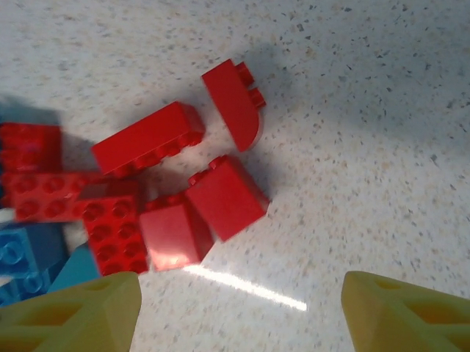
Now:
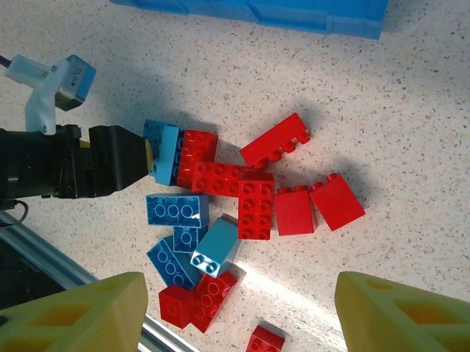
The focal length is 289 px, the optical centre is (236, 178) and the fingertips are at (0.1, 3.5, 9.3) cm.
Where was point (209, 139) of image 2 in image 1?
[41, 135]
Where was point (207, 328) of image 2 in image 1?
out of view
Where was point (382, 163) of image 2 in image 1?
[289, 150]
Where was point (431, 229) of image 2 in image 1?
[356, 233]
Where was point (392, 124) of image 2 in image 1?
[297, 91]
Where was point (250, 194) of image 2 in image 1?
[97, 220]
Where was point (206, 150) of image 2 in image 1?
[39, 152]
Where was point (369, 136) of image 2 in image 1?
[269, 111]
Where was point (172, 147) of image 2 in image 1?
out of view
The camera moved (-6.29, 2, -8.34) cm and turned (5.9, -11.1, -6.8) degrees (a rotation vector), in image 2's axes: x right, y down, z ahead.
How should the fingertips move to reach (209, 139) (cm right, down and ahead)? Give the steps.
Match in image 1: (41, 135)
Lens distortion: small
With the camera's turn undone = (41, 135) rotated by (-5.9, 11.1, 6.8) degrees = (119, 151)
Parallax in x = 119 − 209 = -90 px
Pixels from centre = 119 − 236 = -117 px
Depth = (focal length × move right − pixels from centre × move ahead) / parallax = (289 × (-6.29) − (-117) × (-8.34)) / (-90) = (-1817.81 − 975.78) / (-90) = -2793.59 / (-90) = 31.0 cm
Right of the camera = (x − centre x) × depth / focal length = (209 − 236) × 31.0 / 289 = -2.9 cm
Down from the camera = (y − centre y) × depth / focal length = (139 − 178) × 31.0 / 289 = -4.2 cm
Offset = (right, down, depth) − fingertips = (-2.9, -4.2, 31.0) − (0.1, 3.5, 9.3) = (-3.0, -7.7, 21.7) cm
Between the fingers? no
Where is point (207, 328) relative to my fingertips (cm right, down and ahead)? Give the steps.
Match in image 1: out of view, so can't triangulate
Depth ≈ 30.2 cm
Right of the camera = (x − centre x) × depth / focal length = (207 − 236) × 30.2 / 289 = -3.0 cm
Down from the camera = (y − centre y) × depth / focal length = (328 − 178) × 30.2 / 289 = 15.7 cm
Offset = (right, down, depth) − fingertips = (-3.0, 15.7, 30.2) − (0.1, 3.5, 9.3) = (-3.1, 12.2, 20.9) cm
Between the fingers? no
